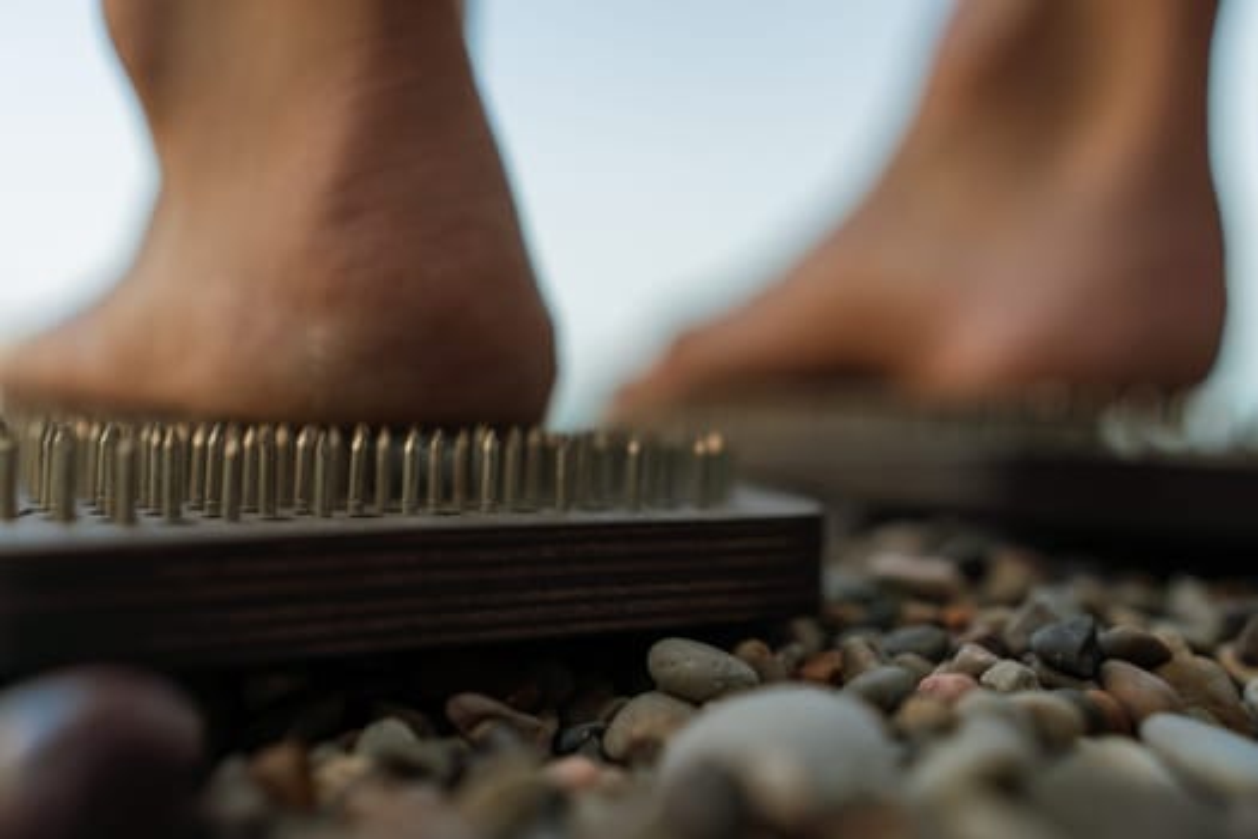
The estimated depth of the metal nail near (171, 478) from the camera is 249 mm.
Of the brown pebble near (497, 715) and the pebble near (787, 751), the shallower in depth is the pebble.
Of the spot at (295, 629) and the spot at (664, 461), the camera is farther from the spot at (664, 461).
The z-distance from the camera to the spot at (1242, 708) is 257 mm.
The pebble near (787, 751) and the metal nail near (171, 478) sit about 104 mm from each other.
